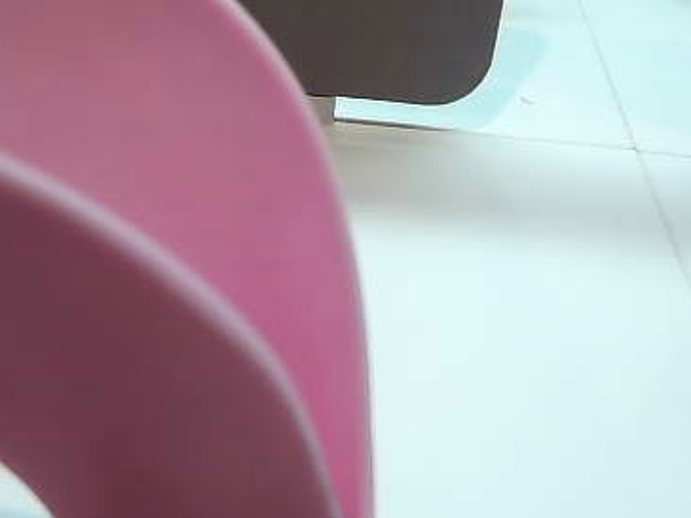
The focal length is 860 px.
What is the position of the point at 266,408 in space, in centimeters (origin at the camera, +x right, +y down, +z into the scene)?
(-0.7, 1.3, 7.5)

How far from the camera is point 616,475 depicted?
0.330m

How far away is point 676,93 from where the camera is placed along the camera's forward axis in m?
0.617

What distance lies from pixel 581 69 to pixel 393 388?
14.82 inches

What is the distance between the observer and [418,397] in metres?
0.355

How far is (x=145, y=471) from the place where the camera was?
0.250ft

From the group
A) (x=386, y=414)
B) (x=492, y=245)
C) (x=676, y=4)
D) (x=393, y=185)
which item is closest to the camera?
(x=386, y=414)

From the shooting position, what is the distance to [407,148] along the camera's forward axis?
52.4cm

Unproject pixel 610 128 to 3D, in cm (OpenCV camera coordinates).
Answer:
(17.2, -8.5, 56.5)

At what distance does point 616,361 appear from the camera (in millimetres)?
381

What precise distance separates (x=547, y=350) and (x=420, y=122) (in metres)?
0.215

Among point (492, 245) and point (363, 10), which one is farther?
point (363, 10)

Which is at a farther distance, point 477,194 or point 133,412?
point 477,194

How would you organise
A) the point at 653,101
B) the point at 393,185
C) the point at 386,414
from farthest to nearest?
the point at 653,101 → the point at 393,185 → the point at 386,414

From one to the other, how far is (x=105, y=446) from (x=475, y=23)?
455 millimetres

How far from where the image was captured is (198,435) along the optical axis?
0.075 m

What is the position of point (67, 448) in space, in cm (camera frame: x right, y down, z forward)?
(-2.4, 1.7, 7.6)

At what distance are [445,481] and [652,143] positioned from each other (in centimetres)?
31.9

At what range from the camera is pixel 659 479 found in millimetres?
330

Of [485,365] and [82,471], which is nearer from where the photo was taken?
[82,471]

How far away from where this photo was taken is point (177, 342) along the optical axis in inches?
2.83

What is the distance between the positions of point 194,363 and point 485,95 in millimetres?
544
